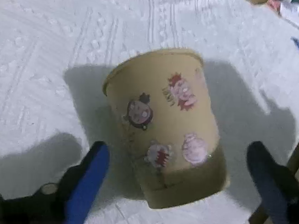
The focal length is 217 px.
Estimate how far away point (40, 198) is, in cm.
6.4
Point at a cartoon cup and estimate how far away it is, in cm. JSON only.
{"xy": [166, 125], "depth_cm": 10.9}
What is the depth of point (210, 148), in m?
0.11
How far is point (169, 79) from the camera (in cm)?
11.5
